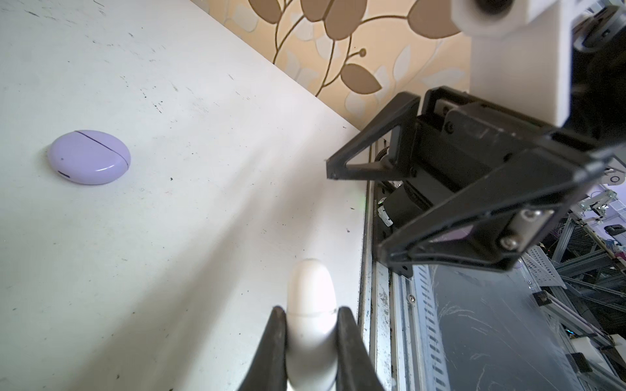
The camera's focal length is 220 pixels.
Operator: Along the viewing direction, how far away is the surface at (380, 281)?
(1) 29.5 centimetres (2) 63.2 centimetres (3) 13.8 centimetres
Robot: 1
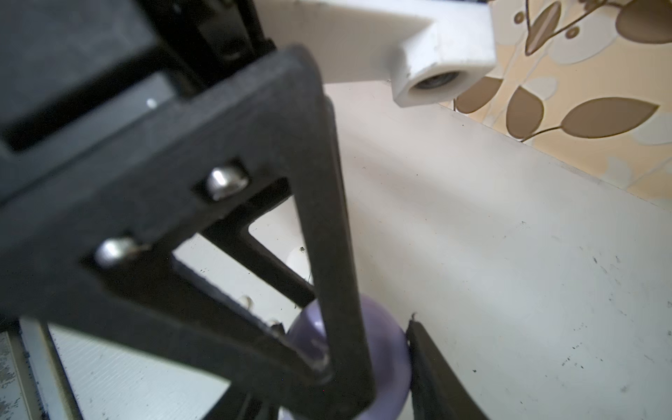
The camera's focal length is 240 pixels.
Operator: Along the viewing direction, how far away is the surface at (617, 186)?
(1) 46.4 centimetres (2) 21.6 centimetres (3) 99.8 centimetres
Robot: 1
